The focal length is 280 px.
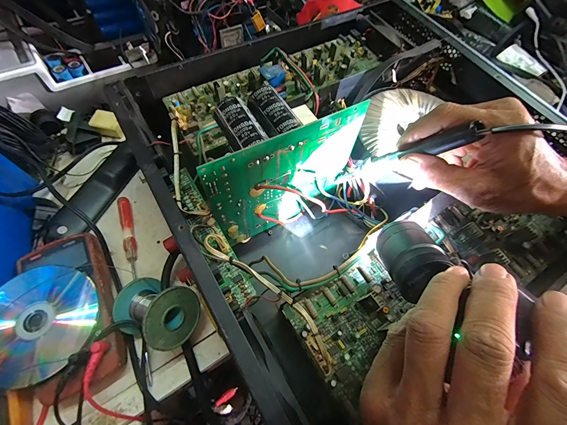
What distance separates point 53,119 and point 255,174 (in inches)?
15.08

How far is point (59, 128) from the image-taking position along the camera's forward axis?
0.440 m

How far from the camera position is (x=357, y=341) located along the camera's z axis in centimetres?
25.0

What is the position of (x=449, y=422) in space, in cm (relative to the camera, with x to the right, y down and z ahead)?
(7.4, 9.3, 12.4)

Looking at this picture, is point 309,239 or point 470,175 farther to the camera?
point 309,239

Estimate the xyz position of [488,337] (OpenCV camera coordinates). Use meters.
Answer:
(0.092, 0.056, 0.125)

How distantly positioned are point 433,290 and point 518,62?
618 millimetres

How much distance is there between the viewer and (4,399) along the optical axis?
264 mm

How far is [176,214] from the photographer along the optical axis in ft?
0.849

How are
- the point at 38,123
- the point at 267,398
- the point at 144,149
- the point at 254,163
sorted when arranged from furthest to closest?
the point at 38,123 → the point at 144,149 → the point at 254,163 → the point at 267,398

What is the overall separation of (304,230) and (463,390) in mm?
284

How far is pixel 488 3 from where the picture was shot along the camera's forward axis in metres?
0.571

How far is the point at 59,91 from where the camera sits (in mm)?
421

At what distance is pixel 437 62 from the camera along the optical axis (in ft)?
1.411

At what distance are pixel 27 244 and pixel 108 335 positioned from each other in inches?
6.89

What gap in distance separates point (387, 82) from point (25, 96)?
0.526 m

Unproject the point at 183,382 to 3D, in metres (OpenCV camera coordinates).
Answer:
(-0.109, 0.185, 0.304)

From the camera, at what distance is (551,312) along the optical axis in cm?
13.6

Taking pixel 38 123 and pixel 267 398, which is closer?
pixel 267 398

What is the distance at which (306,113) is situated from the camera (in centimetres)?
31.5

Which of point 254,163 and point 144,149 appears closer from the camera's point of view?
point 254,163

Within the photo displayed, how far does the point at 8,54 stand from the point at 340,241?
1.744 ft

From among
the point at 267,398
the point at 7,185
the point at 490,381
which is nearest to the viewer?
the point at 490,381
